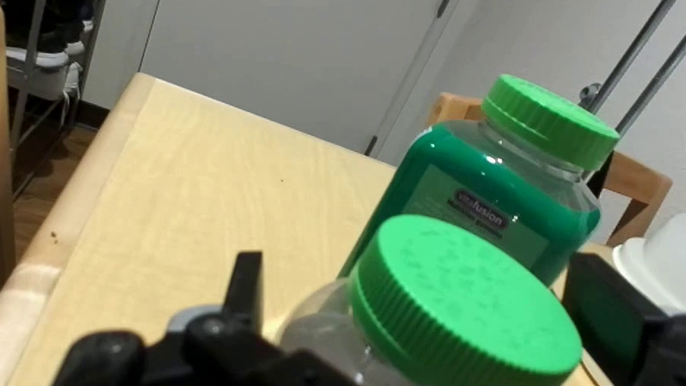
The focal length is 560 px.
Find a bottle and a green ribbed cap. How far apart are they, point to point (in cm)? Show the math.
Bottle: at (488, 173), depth ≈ 24.1 cm
Green ribbed cap: at (458, 315), depth ≈ 13.2 cm
Offset in the image plane ≈ 5.8 cm
Depth offset = 24.1 - 13.2 = 10.9 cm
Straight-line distance = sqrt(offset in the image plane^2 + depth offset^2) = sqrt(5.8^2 + 10.9^2) = 12.3 cm
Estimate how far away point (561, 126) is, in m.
0.232
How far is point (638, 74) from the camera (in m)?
1.230
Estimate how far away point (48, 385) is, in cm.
26.0
